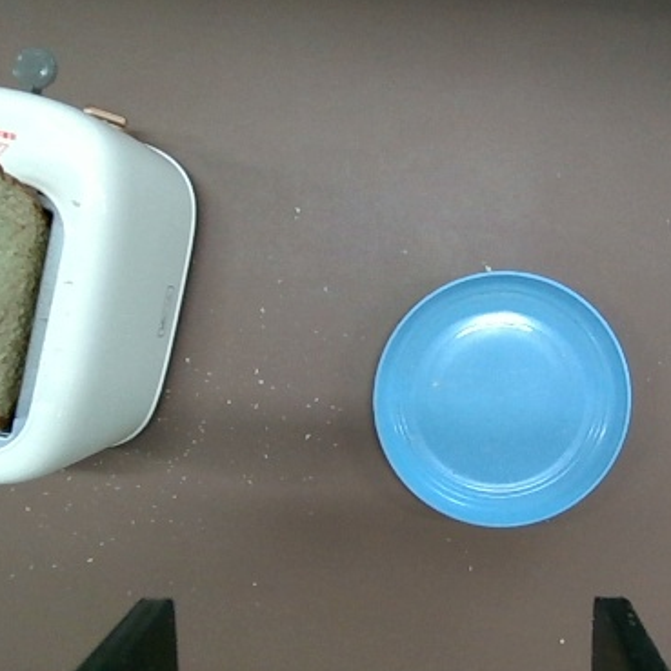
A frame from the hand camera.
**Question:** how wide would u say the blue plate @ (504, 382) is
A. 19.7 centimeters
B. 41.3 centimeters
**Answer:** A

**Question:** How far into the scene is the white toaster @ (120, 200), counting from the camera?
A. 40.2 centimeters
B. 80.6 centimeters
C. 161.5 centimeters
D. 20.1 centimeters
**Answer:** A

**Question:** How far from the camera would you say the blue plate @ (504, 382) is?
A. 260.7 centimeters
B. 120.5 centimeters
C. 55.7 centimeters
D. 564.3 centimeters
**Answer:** C

